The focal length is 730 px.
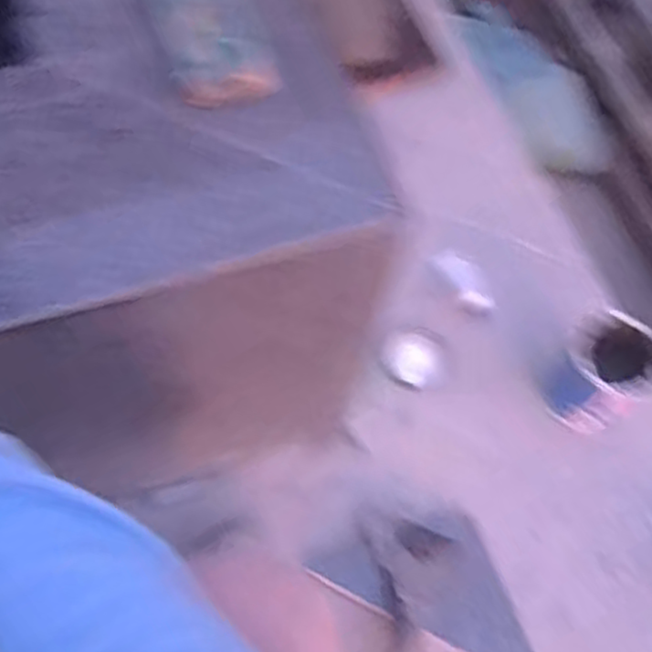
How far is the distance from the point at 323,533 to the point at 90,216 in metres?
0.510

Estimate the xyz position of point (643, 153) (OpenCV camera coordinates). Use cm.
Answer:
(87.2, -47.0, 211.3)

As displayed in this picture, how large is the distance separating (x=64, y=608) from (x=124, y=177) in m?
0.332

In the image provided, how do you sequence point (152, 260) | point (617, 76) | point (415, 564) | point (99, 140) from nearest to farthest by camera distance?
point (152, 260) → point (99, 140) → point (415, 564) → point (617, 76)

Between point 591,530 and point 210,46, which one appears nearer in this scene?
point 210,46

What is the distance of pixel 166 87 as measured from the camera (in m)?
0.543

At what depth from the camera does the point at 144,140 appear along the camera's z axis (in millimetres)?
530

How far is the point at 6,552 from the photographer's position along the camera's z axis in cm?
26.4

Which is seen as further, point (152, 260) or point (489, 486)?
point (489, 486)

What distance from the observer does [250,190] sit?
0.521 m

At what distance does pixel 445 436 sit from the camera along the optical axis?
2.971 feet

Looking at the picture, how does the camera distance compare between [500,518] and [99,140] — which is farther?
[500,518]

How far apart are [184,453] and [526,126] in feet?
5.564

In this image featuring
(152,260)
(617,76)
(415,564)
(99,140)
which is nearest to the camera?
(152,260)

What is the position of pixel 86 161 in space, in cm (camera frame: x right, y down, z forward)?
(-17.1, -11.7, 52.0)

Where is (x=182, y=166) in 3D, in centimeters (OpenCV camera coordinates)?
(-10.3, -11.3, 52.5)

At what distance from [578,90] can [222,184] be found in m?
1.949

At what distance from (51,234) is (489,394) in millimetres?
592

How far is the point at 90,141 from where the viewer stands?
1.725ft

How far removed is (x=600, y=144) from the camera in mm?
2106

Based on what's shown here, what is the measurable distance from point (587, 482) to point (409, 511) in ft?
0.703

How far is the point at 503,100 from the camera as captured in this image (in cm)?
225.3

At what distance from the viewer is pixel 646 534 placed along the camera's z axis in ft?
2.789
